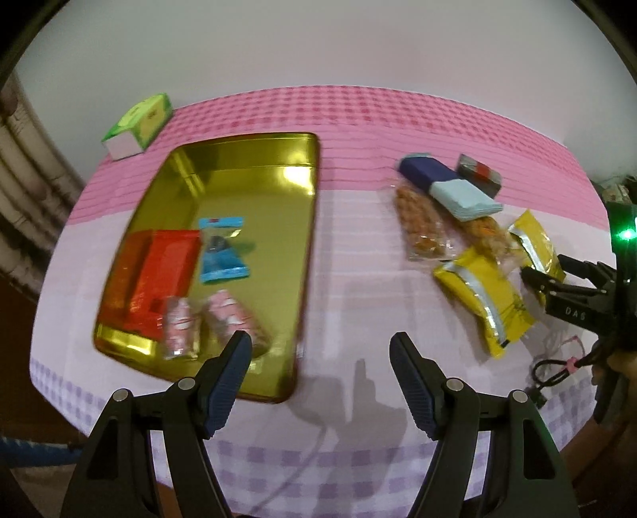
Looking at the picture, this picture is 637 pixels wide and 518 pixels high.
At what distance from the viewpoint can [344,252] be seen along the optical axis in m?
0.21

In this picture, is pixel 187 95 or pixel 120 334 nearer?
pixel 120 334

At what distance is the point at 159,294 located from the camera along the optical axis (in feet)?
0.61

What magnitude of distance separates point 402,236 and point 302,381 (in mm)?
155

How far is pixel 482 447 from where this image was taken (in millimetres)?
129

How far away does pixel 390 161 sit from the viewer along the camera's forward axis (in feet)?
0.87

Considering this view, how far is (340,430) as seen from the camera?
149 mm

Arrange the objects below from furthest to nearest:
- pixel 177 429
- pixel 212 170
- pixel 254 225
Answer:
1. pixel 212 170
2. pixel 254 225
3. pixel 177 429

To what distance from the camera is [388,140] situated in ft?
0.94

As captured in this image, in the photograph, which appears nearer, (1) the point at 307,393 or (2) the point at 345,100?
(1) the point at 307,393

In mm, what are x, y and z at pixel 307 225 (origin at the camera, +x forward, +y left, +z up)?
(226, 11, 42)

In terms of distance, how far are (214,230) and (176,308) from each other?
7.6cm

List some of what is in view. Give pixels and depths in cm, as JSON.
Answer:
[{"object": "pink checked tablecloth", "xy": [350, 247], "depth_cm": 21.6}, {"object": "gold tin", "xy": [254, 167], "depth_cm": 26.1}, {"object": "red packet", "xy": [159, 274], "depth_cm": 19.3}, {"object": "blue packet", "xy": [220, 255], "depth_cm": 19.5}, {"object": "green tissue box", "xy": [138, 123], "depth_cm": 27.4}]

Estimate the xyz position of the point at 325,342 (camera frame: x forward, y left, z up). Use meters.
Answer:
(0.180, -0.005, -0.055)

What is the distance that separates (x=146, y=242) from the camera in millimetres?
204

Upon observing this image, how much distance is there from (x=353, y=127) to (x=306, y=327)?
0.903 ft

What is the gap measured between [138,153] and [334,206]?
37.7 centimetres

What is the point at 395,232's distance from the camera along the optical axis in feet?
0.73
